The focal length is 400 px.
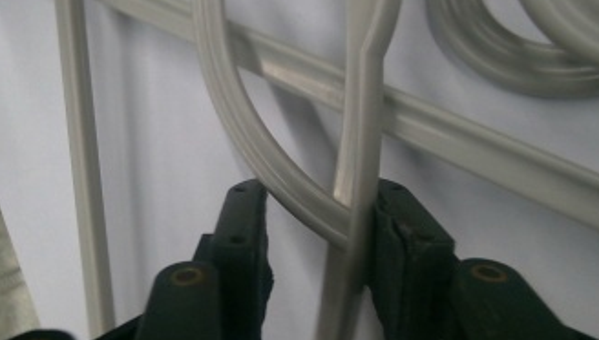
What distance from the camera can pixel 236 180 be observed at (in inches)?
5.12

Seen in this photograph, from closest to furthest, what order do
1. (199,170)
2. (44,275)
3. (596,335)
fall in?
(596,335), (199,170), (44,275)

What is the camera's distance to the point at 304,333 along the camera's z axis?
0.123 metres

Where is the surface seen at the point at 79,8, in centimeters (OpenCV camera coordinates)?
(-8.2, -6.0, 14.5)

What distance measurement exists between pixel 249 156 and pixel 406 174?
48 mm

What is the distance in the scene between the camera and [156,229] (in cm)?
14.0

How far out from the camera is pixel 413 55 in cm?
11.3

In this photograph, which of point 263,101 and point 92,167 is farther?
point 92,167

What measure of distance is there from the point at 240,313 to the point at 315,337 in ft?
0.188

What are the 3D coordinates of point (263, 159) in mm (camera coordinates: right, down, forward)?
(-8, -2, 89)

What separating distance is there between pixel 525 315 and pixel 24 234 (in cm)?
17.9

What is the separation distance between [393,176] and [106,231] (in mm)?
107

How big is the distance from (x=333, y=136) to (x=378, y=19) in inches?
1.75

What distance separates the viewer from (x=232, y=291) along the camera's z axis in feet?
0.231

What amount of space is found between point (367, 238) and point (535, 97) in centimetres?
5.8

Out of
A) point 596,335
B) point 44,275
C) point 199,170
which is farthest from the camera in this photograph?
point 44,275

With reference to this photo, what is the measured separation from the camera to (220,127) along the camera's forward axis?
0.431 ft

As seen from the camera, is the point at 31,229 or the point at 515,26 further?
the point at 31,229

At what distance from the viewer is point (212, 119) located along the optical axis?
13.2cm

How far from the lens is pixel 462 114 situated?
0.109 metres

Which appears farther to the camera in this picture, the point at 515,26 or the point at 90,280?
the point at 90,280

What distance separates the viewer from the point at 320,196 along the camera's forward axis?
0.087 meters

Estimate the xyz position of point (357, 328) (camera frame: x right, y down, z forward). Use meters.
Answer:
(0.015, 0.042, 0.105)
